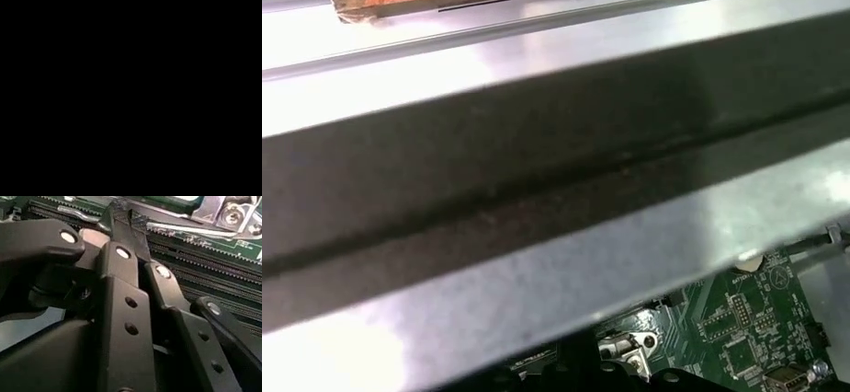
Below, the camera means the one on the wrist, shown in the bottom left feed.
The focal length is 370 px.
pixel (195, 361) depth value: 8.6 cm
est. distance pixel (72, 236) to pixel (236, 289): 9.3 cm
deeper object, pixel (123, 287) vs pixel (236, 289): pixel (236, 289)
